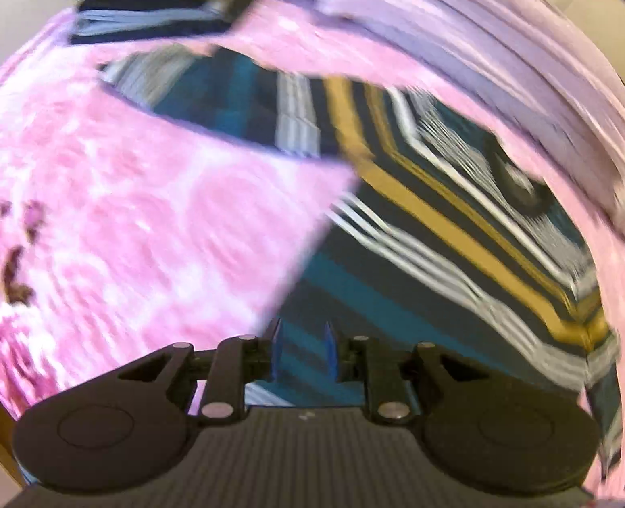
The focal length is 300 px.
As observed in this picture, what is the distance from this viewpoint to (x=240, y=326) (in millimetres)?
263

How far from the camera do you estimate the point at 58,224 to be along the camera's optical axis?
25.3cm

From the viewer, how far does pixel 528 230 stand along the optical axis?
0.380 meters

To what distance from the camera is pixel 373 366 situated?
0.081 meters

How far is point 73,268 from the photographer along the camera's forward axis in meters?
0.244

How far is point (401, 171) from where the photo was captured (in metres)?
0.357

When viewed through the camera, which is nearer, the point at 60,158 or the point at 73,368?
the point at 73,368

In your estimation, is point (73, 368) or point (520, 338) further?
point (520, 338)

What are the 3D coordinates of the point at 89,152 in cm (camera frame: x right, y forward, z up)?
(-28.3, 28.8, 12.8)

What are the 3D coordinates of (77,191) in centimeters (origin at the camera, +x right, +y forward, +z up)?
(-27.8, 27.0, 7.3)

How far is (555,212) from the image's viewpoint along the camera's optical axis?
1.349 feet

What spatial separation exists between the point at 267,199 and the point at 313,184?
0.181 feet

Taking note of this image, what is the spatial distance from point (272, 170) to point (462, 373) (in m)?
0.294

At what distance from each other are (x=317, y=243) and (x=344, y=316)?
0.077m

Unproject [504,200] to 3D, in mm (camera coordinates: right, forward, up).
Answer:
(294, 387, 81)

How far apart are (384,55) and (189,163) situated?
405mm

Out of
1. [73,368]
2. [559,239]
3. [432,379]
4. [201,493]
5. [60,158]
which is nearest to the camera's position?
[201,493]

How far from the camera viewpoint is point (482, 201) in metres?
0.373

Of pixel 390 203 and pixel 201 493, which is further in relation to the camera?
pixel 390 203

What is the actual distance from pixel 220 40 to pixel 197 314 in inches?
17.35

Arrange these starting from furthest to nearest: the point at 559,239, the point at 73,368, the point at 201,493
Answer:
the point at 559,239
the point at 73,368
the point at 201,493

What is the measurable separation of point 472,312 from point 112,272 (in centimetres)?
39.5

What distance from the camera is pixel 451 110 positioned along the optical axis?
0.431 m
